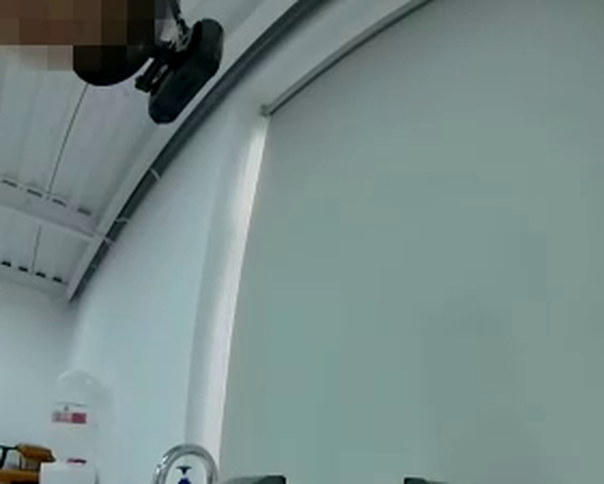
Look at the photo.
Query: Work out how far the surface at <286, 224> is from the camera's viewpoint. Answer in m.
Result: 1.097 m
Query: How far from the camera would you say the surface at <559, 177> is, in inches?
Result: 20.7 in
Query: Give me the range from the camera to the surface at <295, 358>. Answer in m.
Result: 0.807 m
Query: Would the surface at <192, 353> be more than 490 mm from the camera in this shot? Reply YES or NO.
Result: YES
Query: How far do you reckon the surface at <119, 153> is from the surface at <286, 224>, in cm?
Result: 186.7 cm
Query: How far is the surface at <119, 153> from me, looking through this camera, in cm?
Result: 231.1 cm
